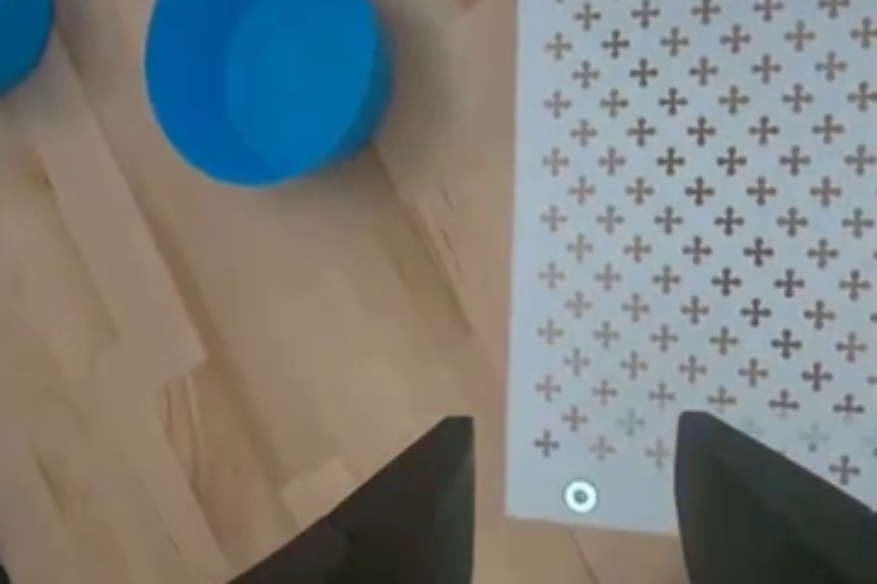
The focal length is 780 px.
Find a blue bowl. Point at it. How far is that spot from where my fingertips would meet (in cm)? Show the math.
Where the fingertips would meet: pixel (581, 446), depth ~ 10.9 cm
Blue bowl: pixel (267, 49), depth ~ 39.2 cm
Ahead = object depth - fingertip depth = 39.2 - 10.9 = 28.3 cm
Right of the fingertips ~ -13.0 cm
Down from the fingertips ~ -15.1 cm
Distance = sqrt(ahead**2 + right**2 + down**2) = sqrt(28.3**2 + (-13.0)**2 + (-15.1)**2) = 34.6 cm
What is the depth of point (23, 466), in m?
0.459
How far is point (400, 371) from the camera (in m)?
0.386
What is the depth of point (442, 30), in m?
0.371
